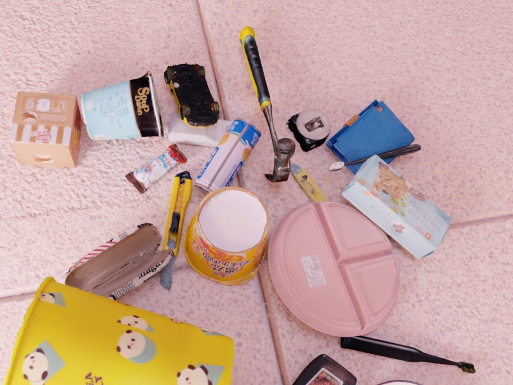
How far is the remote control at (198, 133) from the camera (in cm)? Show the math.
Edge pixels: (168, 126), (225, 132)
Physical span across the view ≈ 10.0 cm
Span in pixels = √((225 - 168)² + (132 - 126)²) = 57 px
Focal length ≈ 580 px
Distance = focal length × physical span / span in pixels = 580 × 10.0 / 57 = 101.8 cm
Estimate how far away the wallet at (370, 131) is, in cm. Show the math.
Edge pixels: (340, 160), (397, 117)
Physical span across the view ≈ 12.7 cm
Span in pixels = √((397 - 340)² + (160 - 117)²) = 71 px
Distance = focal length × physical span / span in pixels = 580 × 12.7 / 71 = 103.7 cm
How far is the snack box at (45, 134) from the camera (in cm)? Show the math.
Edge pixels: (45, 93), (45, 166)
Physical span across the view ≈ 11.9 cm
Span in pixels = 166 - 93 = 73 px
Distance = focal length × physical span / span in pixels = 580 × 11.9 / 73 = 94.5 cm
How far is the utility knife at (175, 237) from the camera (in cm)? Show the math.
Edge pixels: (185, 171), (164, 288)
Physical span across the view ≈ 19.2 cm
Span in pixels = √((185 - 164)² + (288 - 171)²) = 119 px
Distance = focal length × physical span / span in pixels = 580 × 19.2 / 119 = 93.6 cm
